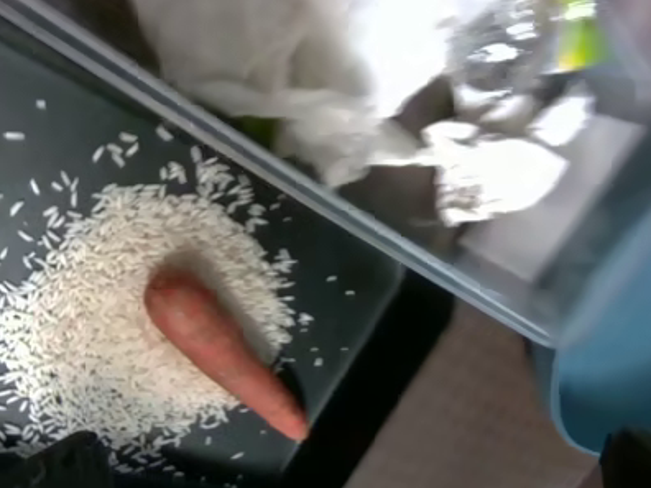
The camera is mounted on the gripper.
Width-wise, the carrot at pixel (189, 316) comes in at 0.024m.
